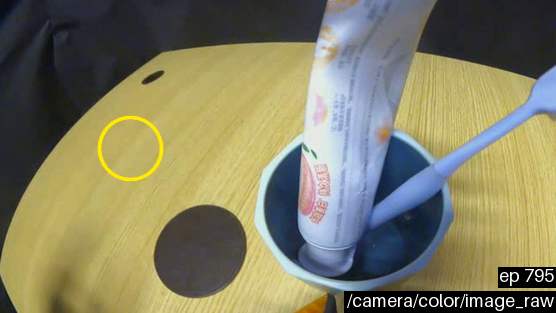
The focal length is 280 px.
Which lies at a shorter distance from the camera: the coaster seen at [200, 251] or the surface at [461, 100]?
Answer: the coaster seen at [200, 251]
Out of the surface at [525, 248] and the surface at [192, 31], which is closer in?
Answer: the surface at [525, 248]
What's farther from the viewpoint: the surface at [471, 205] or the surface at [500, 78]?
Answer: the surface at [500, 78]
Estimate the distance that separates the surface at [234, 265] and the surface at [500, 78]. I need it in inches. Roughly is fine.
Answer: 16 inches
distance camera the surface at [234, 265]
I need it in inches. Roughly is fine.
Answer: 7 inches
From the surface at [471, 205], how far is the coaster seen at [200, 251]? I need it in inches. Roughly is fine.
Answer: 8 inches
